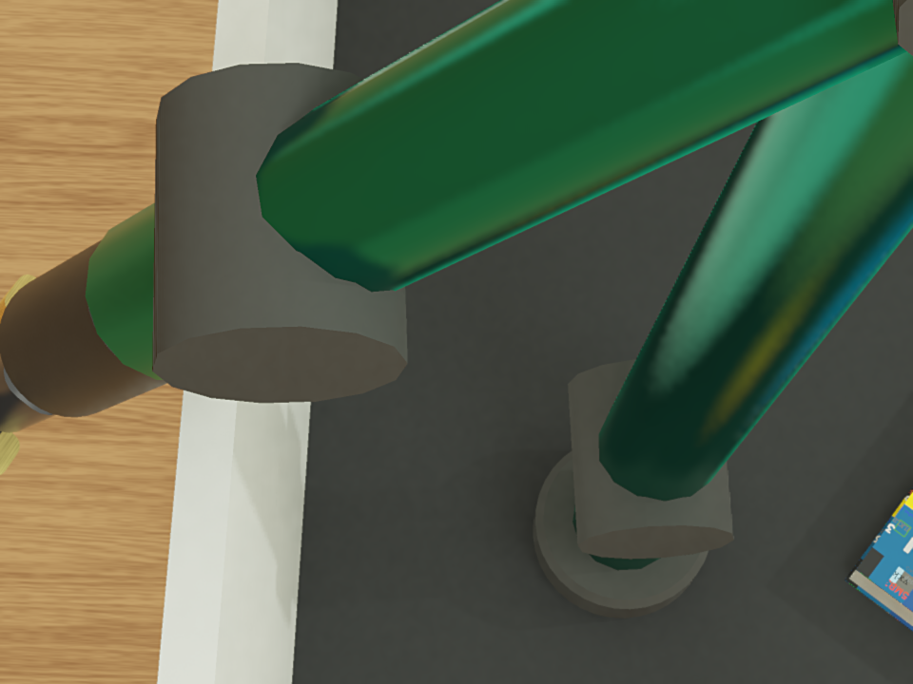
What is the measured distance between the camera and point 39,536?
180.5cm

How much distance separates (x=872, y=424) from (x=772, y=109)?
620 mm

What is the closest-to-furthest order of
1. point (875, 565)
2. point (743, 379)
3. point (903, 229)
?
1. point (903, 229)
2. point (743, 379)
3. point (875, 565)

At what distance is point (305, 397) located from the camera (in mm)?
544

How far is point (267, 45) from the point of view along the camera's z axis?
0.737m

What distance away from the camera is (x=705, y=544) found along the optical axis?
33.29 inches

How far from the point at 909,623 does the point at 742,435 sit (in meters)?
0.305

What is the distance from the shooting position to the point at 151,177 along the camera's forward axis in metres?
1.926

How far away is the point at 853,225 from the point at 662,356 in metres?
0.176

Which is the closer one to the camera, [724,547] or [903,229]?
[903,229]

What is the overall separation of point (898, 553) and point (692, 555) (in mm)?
108

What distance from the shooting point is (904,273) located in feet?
3.428

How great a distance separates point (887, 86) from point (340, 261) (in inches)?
5.78

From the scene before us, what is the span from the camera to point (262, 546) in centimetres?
79.7

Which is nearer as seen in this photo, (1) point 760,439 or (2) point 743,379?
(2) point 743,379

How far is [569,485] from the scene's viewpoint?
0.968 metres

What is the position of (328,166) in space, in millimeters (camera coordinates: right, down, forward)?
(-33, -45, 476)

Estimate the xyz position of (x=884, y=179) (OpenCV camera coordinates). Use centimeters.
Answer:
(11.0, -4.2, 47.6)

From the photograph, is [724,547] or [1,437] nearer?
[1,437]

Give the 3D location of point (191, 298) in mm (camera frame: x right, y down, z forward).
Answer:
(-70, -11, 491)

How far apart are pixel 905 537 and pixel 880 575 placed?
0.082 feet

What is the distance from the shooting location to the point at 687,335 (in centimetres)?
63.8

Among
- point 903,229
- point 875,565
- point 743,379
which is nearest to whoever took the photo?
point 903,229
